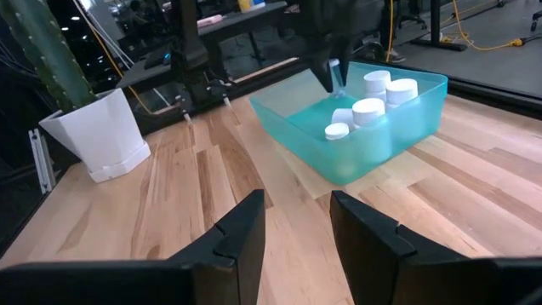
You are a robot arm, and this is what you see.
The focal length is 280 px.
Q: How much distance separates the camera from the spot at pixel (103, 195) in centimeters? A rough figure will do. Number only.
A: 50
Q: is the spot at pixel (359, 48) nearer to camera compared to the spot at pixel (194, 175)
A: No
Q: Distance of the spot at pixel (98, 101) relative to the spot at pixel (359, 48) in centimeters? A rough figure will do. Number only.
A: 58
